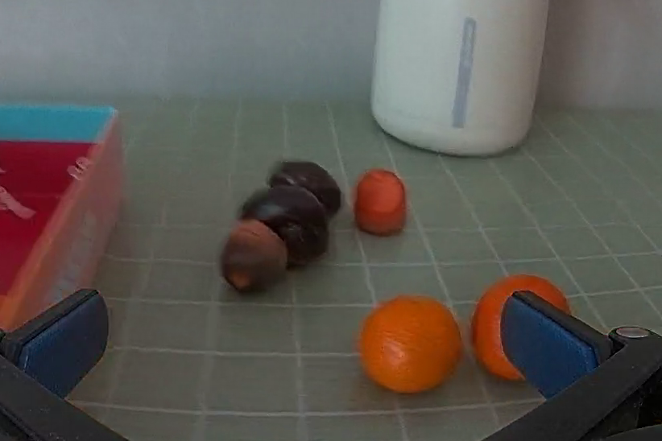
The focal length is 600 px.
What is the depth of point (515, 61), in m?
0.400
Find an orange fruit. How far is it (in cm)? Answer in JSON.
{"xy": [411, 344], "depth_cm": 20.4}
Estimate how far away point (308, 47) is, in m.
0.525
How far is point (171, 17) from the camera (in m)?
0.512
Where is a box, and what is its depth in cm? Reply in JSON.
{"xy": [14, 195], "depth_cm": 33.0}
